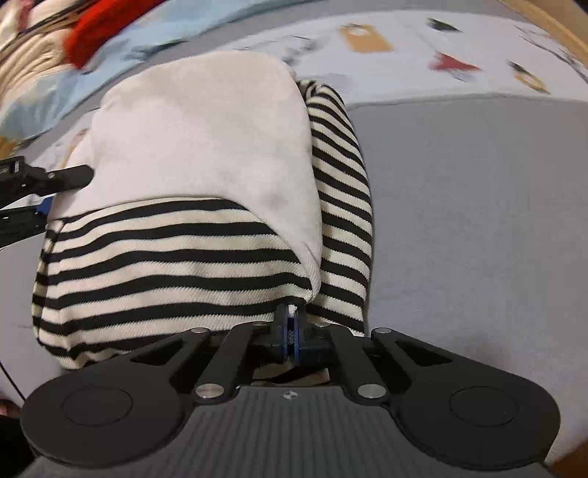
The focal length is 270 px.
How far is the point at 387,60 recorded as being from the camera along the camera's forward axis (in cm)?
29.2

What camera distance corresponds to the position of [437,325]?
168 mm

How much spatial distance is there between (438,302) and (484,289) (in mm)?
41

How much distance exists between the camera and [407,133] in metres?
0.236

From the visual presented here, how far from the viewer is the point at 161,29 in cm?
49.7

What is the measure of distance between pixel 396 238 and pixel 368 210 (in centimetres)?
3.4

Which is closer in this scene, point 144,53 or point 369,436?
point 369,436

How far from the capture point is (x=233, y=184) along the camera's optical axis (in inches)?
6.55

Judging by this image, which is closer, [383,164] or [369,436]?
[369,436]

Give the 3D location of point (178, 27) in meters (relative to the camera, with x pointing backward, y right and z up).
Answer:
(-0.498, -0.293, 0.572)

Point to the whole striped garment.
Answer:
(165, 264)

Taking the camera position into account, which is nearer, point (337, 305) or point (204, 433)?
point (204, 433)

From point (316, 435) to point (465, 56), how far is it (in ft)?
1.519

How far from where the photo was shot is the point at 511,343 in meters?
0.144

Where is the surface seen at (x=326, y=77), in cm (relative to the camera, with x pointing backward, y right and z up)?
(-30.0, 4.4, 21.6)

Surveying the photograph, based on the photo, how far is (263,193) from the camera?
161mm

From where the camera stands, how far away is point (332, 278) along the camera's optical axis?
0.524ft

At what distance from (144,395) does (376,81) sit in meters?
0.352
